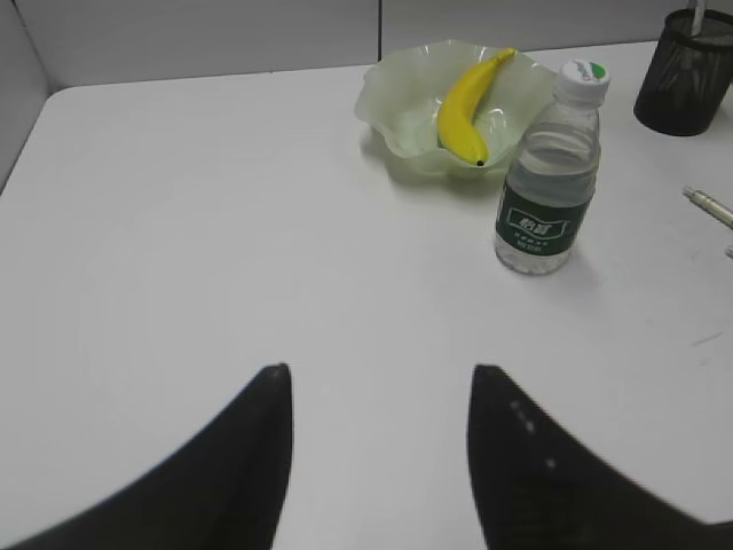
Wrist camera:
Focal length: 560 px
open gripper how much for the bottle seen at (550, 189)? 5.9 cm.
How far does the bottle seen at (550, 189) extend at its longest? 17.1 cm.
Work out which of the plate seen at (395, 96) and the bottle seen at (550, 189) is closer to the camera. The bottle.
